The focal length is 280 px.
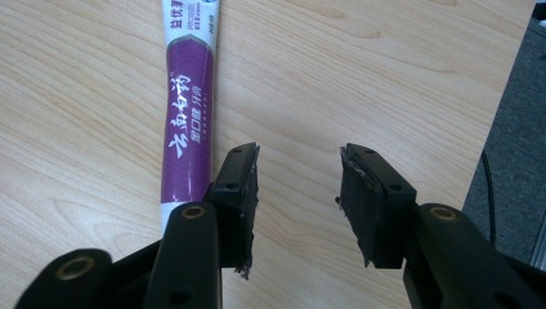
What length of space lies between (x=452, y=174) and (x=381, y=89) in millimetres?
81

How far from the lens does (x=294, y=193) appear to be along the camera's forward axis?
0.629 feet

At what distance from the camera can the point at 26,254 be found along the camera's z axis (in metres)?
0.172

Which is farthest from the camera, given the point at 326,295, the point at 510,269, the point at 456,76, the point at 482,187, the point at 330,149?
the point at 482,187

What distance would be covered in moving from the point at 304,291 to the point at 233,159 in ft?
0.403

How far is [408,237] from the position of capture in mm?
76

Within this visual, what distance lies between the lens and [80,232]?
17.6 centimetres

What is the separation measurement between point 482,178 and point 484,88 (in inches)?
31.59

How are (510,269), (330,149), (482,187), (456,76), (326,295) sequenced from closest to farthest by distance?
(510,269) < (326,295) < (330,149) < (456,76) < (482,187)

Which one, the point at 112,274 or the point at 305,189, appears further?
the point at 305,189

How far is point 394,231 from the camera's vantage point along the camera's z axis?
78 millimetres

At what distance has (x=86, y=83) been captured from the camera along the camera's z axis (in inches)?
7.79

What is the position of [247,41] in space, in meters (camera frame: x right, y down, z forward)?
(-0.019, -0.086, 0.214)

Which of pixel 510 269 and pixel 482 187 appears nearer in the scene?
pixel 510 269

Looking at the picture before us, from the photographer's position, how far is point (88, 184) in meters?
0.183

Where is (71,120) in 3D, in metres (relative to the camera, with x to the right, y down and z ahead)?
(-0.139, -0.023, 0.191)

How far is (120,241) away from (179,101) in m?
0.097

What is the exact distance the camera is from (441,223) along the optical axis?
67mm

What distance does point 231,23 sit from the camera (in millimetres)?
216

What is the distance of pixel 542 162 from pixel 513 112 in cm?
17.8

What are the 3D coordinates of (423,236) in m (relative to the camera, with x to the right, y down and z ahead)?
(0.036, 0.020, 0.067)

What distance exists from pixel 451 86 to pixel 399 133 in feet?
0.199
